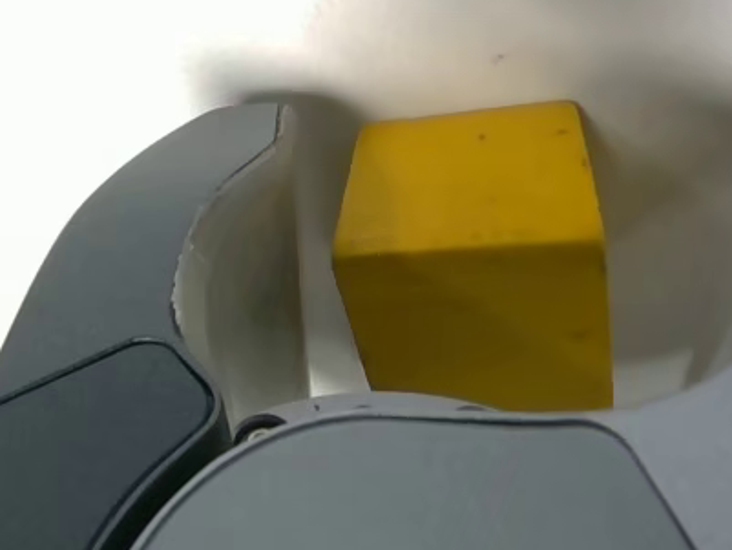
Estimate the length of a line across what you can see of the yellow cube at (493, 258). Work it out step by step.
Real size ≈ 4.0 cm
Endpoints: (334, 266), (604, 254)
Apparent size = √((604 − 334)² + (266 − 254)²) = 270 px
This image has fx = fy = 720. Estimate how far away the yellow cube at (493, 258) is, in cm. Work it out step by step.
Depth = focal length × real size ÷ apparent size = 720 × 4.0 ÷ 270 = 10.7 cm
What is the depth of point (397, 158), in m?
0.129
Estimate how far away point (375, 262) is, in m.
0.111
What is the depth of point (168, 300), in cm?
7.8
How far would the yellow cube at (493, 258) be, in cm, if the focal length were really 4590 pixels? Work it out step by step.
Depth = focal length × real size ÷ apparent size = 4590 × 4.0 ÷ 270 = 68.0 cm
